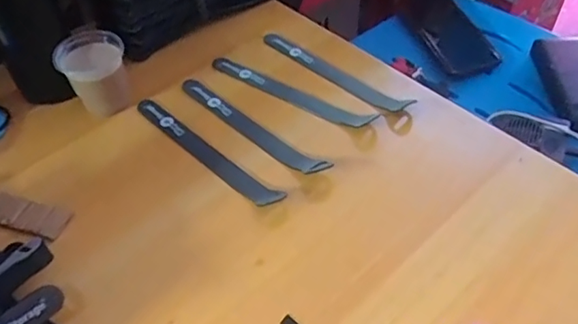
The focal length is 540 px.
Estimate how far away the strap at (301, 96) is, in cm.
55.0
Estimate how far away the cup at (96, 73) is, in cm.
55.5
